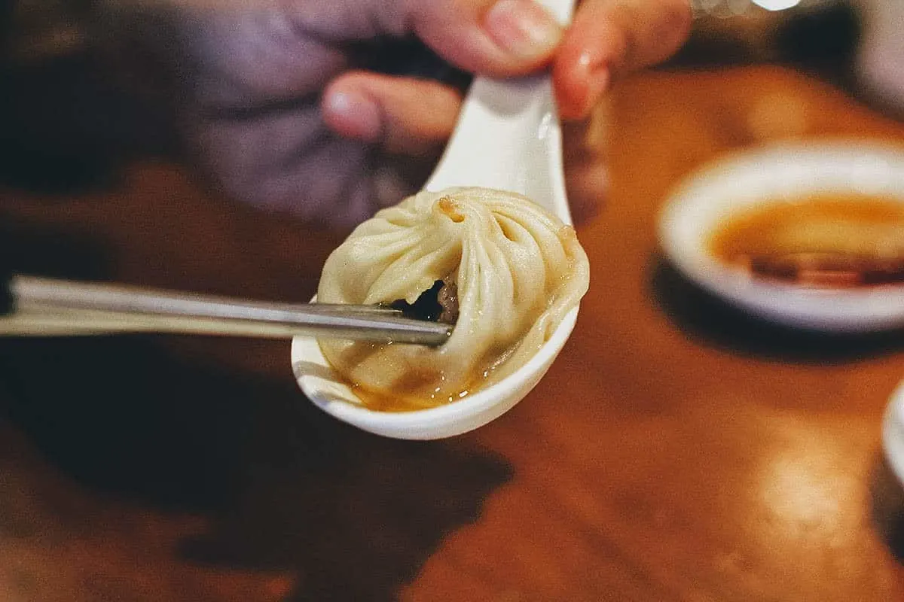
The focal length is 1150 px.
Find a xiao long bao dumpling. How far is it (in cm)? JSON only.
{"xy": [453, 285], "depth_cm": 20.2}
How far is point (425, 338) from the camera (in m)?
0.19
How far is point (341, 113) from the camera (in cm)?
28.4
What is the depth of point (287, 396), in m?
0.26
